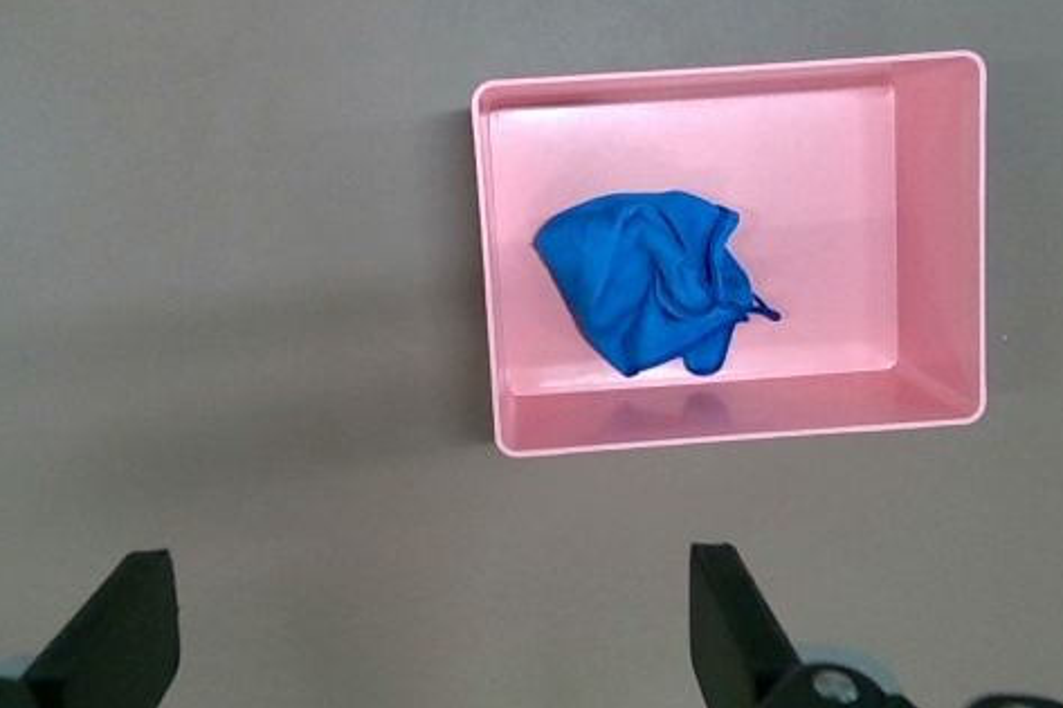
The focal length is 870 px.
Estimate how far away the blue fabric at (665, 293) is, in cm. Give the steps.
Real span ≈ 14.6 cm
Endpoints: (620, 193), (701, 374)
Span in the image = √((701 - 620)² + (374 - 193)²) = 198 px
Depth = focal length · real span / span in the image = 870 · 14.6 / 198 = 64.2 cm
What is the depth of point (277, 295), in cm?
65.3
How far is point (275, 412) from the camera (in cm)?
66.5
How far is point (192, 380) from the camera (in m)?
0.662
